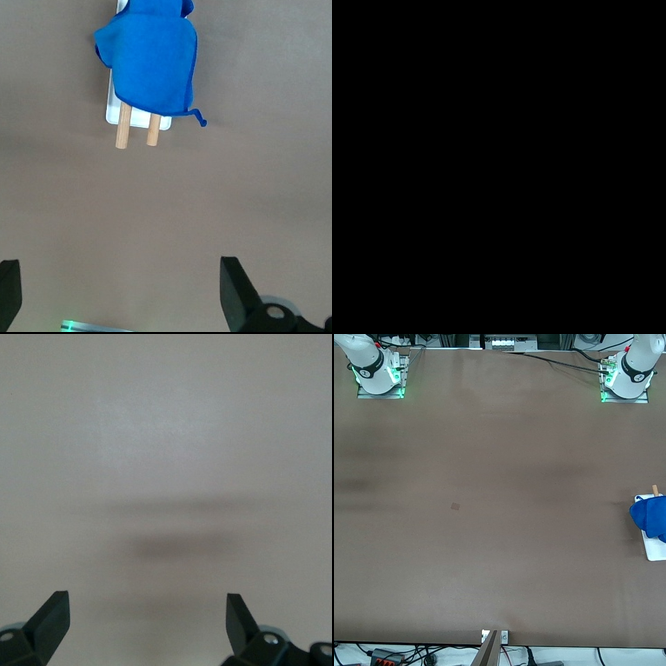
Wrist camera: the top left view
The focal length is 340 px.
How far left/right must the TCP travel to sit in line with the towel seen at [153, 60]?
Should be 2.1 cm to the right.
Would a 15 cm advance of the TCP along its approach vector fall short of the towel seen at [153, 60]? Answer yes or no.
Yes
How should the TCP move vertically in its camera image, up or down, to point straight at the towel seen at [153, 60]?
Looks like up.
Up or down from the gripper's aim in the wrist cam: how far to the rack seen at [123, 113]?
6.8 cm up relative to the gripper axis.
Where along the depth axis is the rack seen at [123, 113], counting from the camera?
Close to 41.8 cm.
